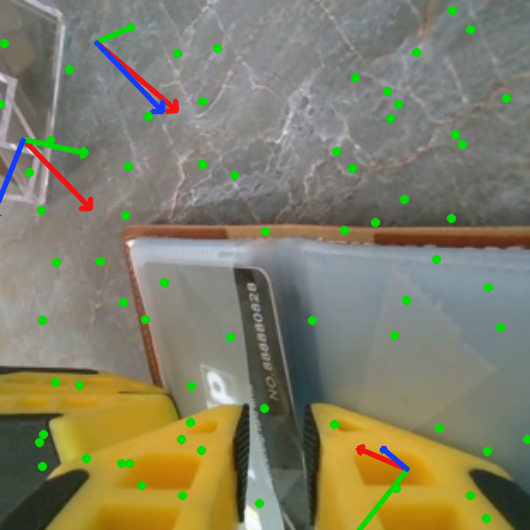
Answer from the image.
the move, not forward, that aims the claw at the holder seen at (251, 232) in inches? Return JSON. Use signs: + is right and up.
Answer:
{"right_in": -0.3, "up_in": 1.2}
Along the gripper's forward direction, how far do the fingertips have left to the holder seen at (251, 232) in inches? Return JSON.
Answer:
{"answer_in": 1.3}
